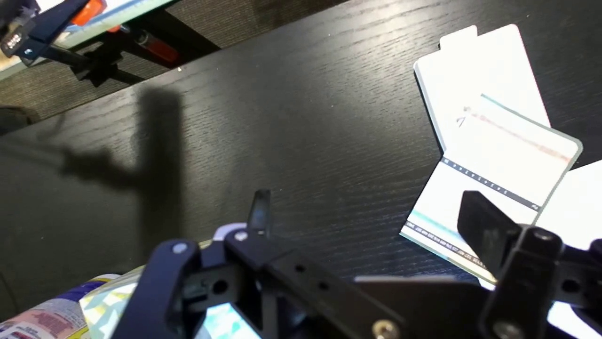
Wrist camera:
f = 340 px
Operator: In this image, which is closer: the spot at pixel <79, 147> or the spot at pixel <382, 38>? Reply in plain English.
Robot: The spot at pixel <382, 38> is closest.
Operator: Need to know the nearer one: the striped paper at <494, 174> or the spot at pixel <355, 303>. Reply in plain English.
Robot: The spot at pixel <355, 303>.
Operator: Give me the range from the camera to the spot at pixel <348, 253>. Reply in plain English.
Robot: 376 millimetres, roughly.
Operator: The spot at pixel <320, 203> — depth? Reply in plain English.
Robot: 377 millimetres.
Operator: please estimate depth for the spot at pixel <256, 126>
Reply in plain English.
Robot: Close to 382 millimetres.
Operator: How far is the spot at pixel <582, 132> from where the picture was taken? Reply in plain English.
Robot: Its depth is about 330 millimetres.
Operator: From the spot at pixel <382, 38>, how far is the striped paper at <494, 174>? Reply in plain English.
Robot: Somewhere around 175 millimetres.
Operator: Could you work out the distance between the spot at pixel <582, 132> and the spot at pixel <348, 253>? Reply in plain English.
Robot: Best guess: 256 millimetres.
